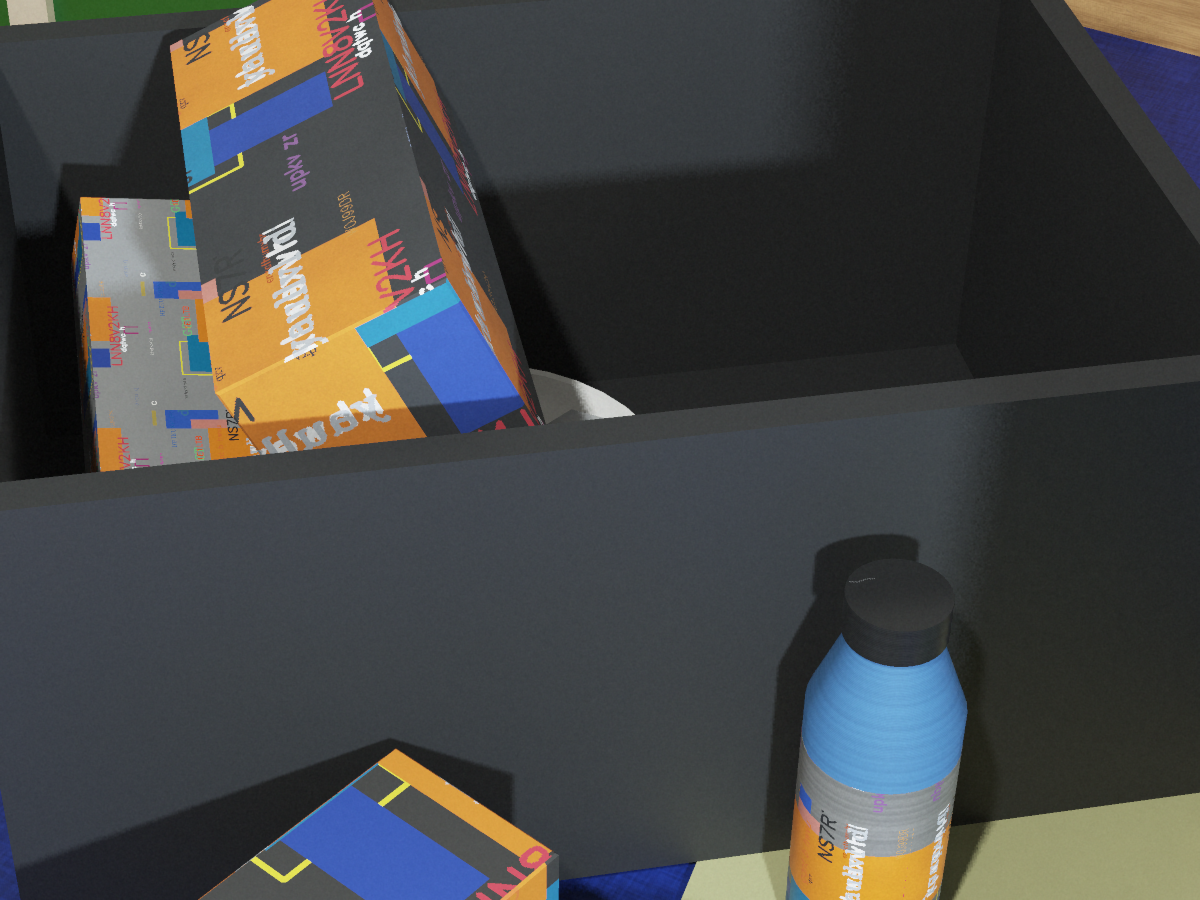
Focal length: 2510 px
Operator: does the bottle at (880, 744) sit closer to the lens than the spot at pixel (76, 407) does
Robot: yes
Operator: does the box at (340, 234) sit closer to the lens than the spot at pixel (247, 0) does
Robot: yes
Operator: does the spot at pixel (762, 322) sit closer to the lens than the spot at pixel (513, 574) does
Robot: no
Operator: does the spot at pixel (878, 712) sit closer to the lens than the spot at pixel (388, 37) does
Robot: yes
Operator: i need the depth for the spot at pixel (890, 315)
Robot: Roughly 98.6 cm from the viewpoint.
